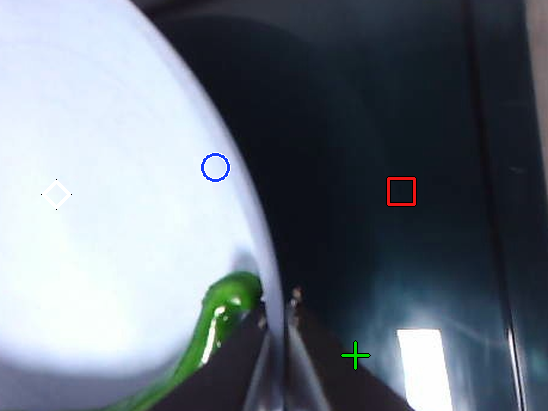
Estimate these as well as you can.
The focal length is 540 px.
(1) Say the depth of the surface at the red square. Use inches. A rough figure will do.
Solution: 6 in
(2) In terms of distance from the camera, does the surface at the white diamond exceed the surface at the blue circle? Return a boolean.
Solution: true
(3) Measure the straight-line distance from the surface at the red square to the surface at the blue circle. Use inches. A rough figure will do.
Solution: 2 in
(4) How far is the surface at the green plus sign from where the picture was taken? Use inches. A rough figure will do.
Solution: 7 in
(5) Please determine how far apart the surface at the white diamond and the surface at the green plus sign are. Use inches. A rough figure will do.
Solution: 4 in
